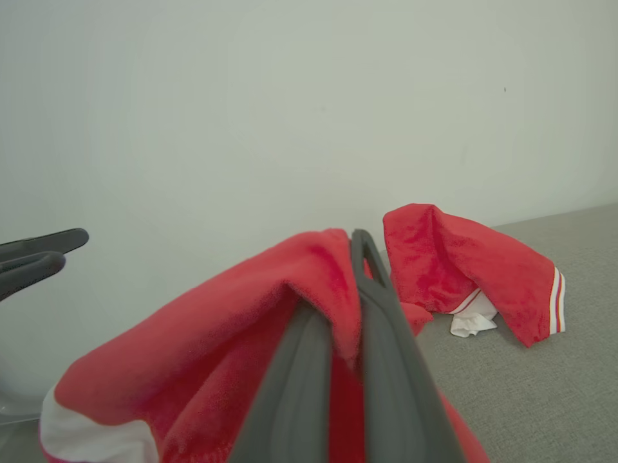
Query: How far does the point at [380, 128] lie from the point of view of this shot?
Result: 0.559 m from the camera.
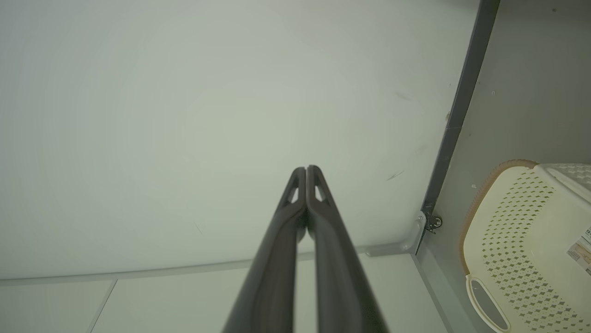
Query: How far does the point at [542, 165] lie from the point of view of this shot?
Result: 0.307 m from the camera.
